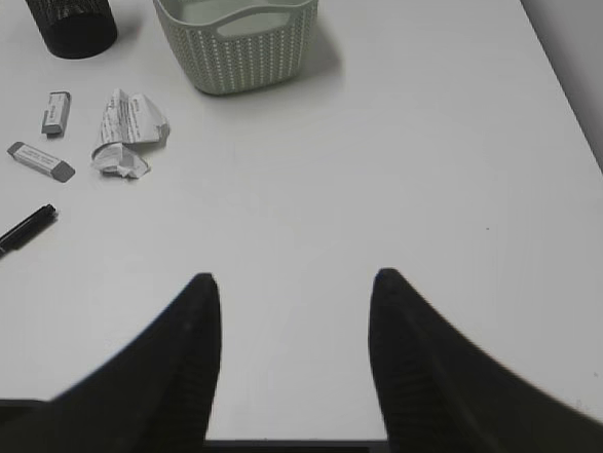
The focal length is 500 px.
Could you check if the surface at <407, 131> is closer to the camera than 34 centimetres?
=> Nope.
Quick one: how much further out is the surface at <371, 39> than the surface at <443, 221> in cm? Answer in a sentence.
=> The additional distance from the camera to the surface at <371, 39>, beyond the surface at <443, 221>, is 14.1 centimetres.
How far does the camera sit from the surface at <185, 372> in cm? Answer in a sentence.
=> Measured from the camera, the surface at <185, 372> is 8.8 centimetres away.
Let me know the depth of the surface at <444, 281>. Measure in cm. Answer in a sentence.
=> From the viewpoint of this photo, the surface at <444, 281> is 37.9 centimetres away.
Let me know the depth of the surface at <402, 206>. Measure in cm. Answer in a sentence.
=> From the look of it, the surface at <402, 206> is 41.9 centimetres from the camera.
